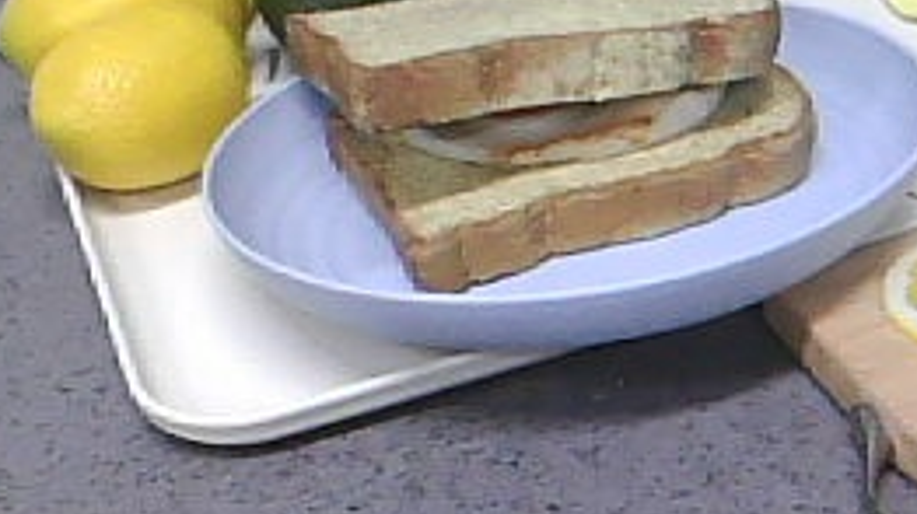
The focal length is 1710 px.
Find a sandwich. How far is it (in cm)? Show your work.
Pixel: (526, 120)
Edge pixels: (333, 158), (800, 87)
Size in pixels = √((800 − 333)² + (158 − 87)²) = 472 px
True size ≈ 14.9 cm
Depth = focal length × true size ÷ size in pixels = 1710 × 14.9 ÷ 472 = 54.0 cm
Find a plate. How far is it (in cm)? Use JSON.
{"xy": [309, 239], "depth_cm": 53.7}
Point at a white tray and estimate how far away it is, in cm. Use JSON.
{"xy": [229, 365], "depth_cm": 50.3}
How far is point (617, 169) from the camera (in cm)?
49.9
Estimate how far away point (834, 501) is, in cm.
44.2
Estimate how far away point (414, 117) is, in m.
0.470
